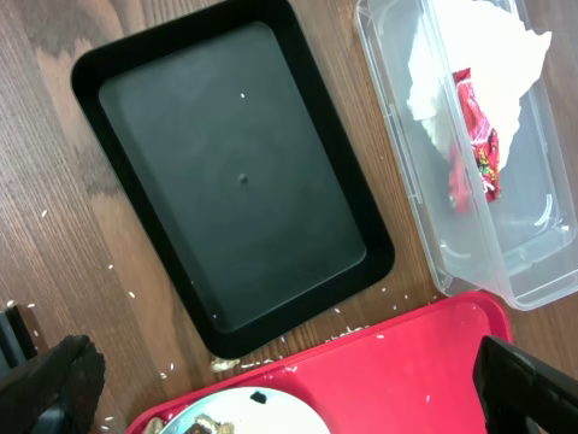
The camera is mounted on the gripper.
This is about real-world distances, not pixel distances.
* **Euclidean distance the spot at pixel (x=381, y=276) to the spot at pixel (x=488, y=134):** 16.9 cm
* **the spot at pixel (x=488, y=134) camera depth:** 36.9 cm
* **distance from camera to the spot at pixel (x=305, y=353):** 37.8 cm
* **camera range to the spot at pixel (x=96, y=207):** 33.0 cm
